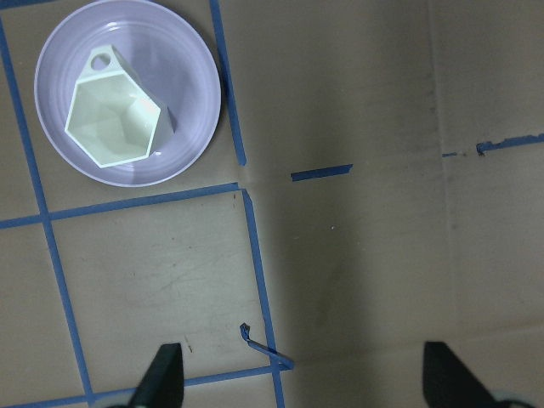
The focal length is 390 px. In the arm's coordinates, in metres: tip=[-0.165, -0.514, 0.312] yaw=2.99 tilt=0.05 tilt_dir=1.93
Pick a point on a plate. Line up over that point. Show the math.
Plate: at (187, 73)
Going straight down, the gripper lands at: (278, 214)
Offset right in the image ~ -0.102 m
Offset up in the image ~ 0.163 m
Image right, in the arm's axes = (cos(yaw), sin(yaw)) = (cos(2.99), sin(2.99)) = (-0.989, 0.151)
Image up, in the arm's axes = (-sin(yaw), cos(yaw)) = (-0.151, -0.989)
Move = offset right * image right + offset up * image up = -0.102 * (-0.989, 0.151) + 0.163 * (-0.151, -0.989) = (0.076, -0.177) m
Target = tip + move = (-0.165, -0.514) + (0.076, -0.177) = (-0.089, -0.691) m
Distance to move = sqrt(0.076**2 + (-0.177)**2) = 0.193 m
Already lined up (within 0.02 m)? 0.193 >= 0.02, so no
